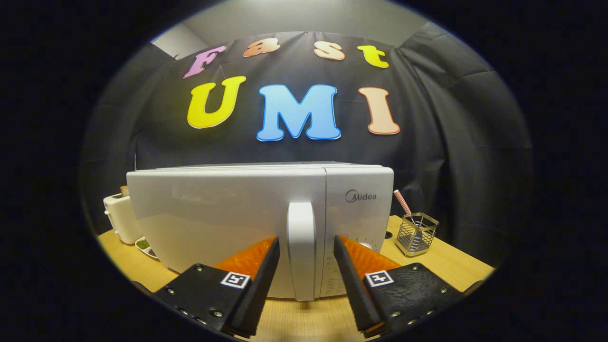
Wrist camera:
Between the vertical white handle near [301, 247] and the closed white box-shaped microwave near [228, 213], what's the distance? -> Approx. 0.080m.
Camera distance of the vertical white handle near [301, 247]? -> Approx. 0.108m.
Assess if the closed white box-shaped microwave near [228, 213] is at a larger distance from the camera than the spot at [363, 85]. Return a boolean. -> False
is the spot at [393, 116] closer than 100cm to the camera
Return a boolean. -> True
